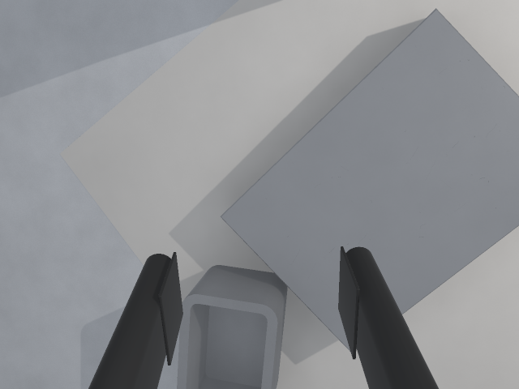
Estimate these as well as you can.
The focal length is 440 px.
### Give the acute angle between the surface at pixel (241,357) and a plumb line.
~90 degrees

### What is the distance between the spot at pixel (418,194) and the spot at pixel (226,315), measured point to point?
~17 cm

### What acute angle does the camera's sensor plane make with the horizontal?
~15 degrees

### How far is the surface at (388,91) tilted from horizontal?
~0 degrees

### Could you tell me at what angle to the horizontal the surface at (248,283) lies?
~90 degrees

